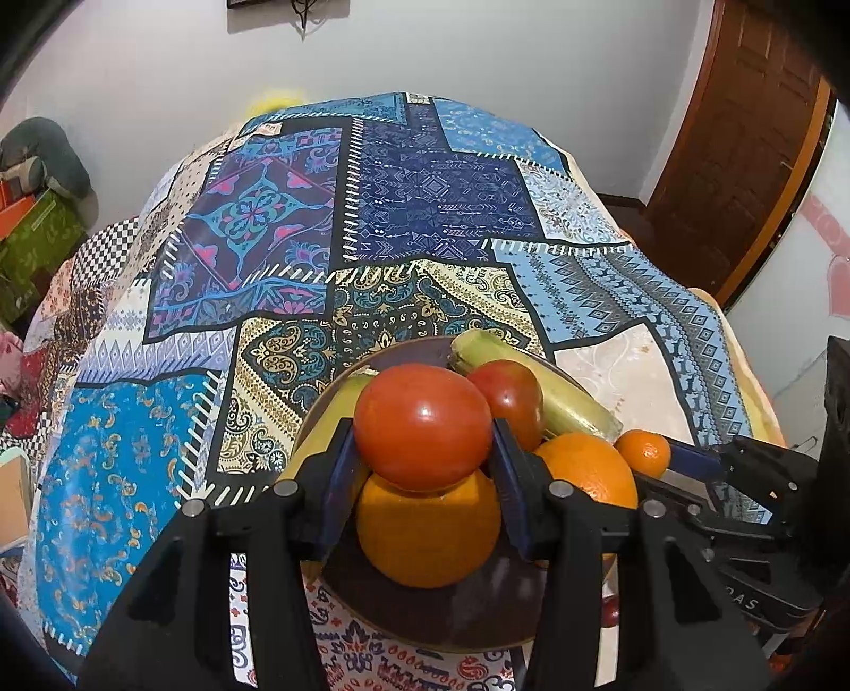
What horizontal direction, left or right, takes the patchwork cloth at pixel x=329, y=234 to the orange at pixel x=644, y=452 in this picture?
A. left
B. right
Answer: B. right
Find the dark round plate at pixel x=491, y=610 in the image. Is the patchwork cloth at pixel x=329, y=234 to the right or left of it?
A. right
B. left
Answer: B. left
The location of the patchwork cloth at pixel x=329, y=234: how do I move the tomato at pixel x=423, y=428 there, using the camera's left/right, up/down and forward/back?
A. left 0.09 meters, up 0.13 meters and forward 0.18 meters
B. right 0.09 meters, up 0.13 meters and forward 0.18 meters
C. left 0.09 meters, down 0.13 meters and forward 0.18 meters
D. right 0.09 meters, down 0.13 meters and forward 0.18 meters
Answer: A. left 0.09 meters, up 0.13 meters and forward 0.18 meters
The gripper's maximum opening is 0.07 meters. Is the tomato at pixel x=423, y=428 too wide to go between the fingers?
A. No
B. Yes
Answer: A. No
